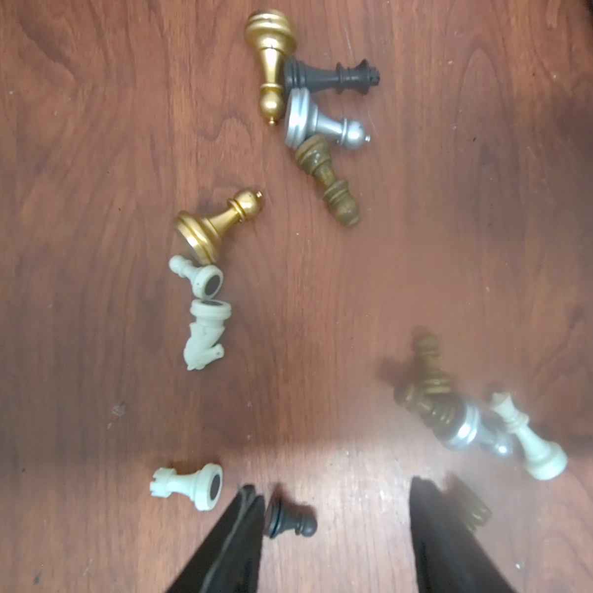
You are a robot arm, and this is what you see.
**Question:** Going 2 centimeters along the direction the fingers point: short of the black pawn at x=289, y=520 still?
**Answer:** Yes.

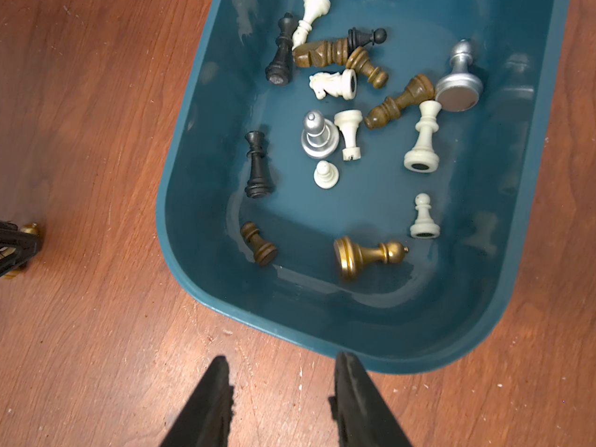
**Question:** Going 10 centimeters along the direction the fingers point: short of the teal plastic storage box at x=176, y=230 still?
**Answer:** No.

